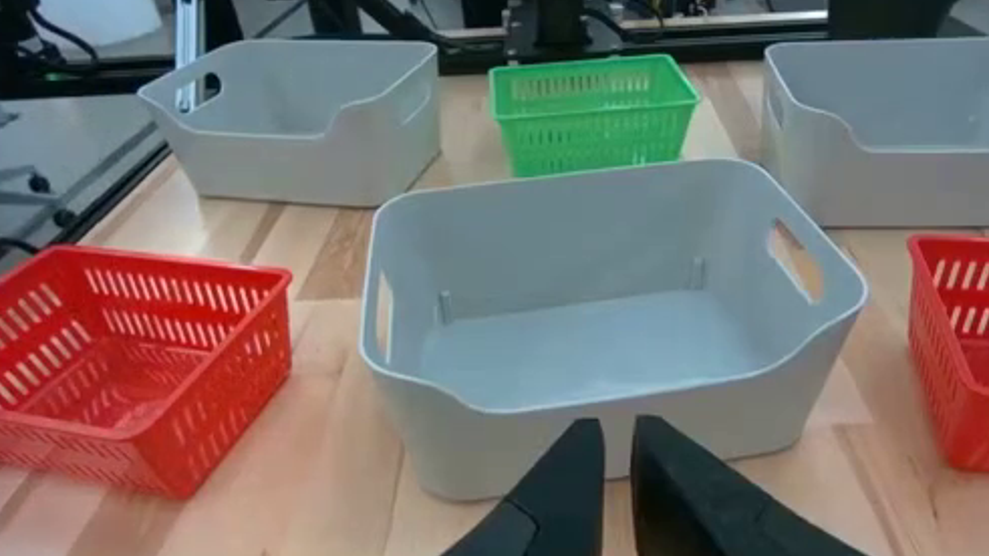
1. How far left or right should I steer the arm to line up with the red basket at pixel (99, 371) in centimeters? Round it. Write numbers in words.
Left twenty-six centimetres
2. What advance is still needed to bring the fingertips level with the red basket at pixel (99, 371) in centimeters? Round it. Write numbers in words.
Twenty-three centimetres
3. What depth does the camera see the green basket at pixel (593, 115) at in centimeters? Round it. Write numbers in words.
Forty-nine centimetres
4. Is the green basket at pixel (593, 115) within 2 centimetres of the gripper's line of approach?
No
